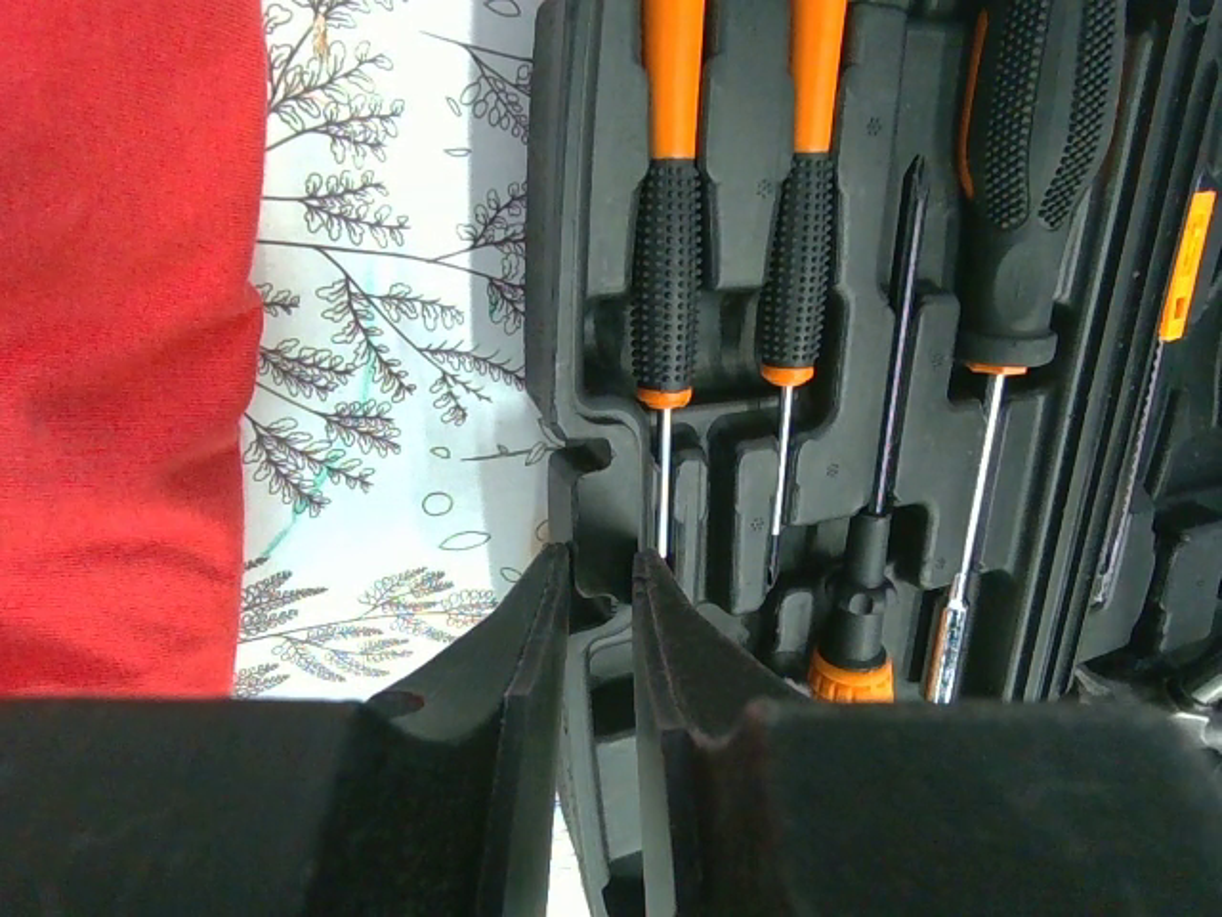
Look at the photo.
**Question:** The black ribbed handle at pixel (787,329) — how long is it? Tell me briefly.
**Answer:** My estimate is 4.1 centimetres.

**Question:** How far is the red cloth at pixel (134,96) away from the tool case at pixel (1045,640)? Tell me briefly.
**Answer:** Roughly 23.9 centimetres in a straight line.

